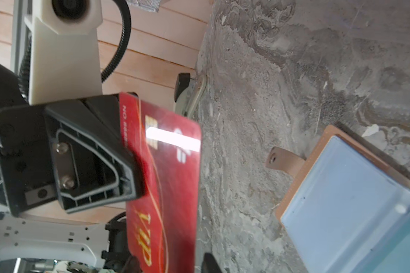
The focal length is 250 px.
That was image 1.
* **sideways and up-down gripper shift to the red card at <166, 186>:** Left 0mm, up 27mm.
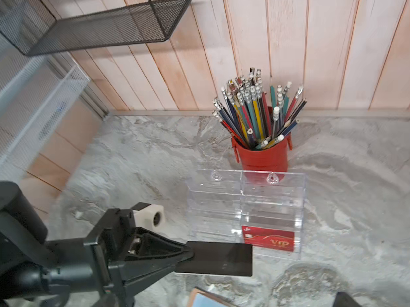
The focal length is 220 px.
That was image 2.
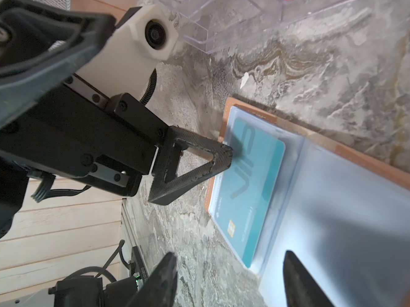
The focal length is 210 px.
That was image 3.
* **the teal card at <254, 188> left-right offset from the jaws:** Right 19mm.
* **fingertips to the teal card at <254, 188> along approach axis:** 50mm.
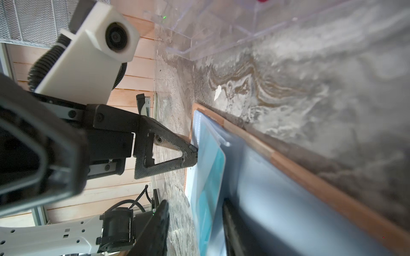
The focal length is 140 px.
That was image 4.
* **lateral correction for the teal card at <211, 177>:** Right.
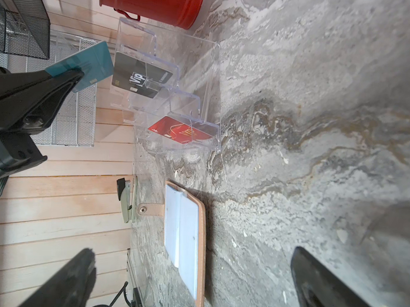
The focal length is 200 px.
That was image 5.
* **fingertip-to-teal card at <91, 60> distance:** 181mm.
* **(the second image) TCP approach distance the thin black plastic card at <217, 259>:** 129mm.
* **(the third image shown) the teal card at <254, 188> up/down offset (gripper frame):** Up 1mm.
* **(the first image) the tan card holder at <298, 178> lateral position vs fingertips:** Right 125mm.
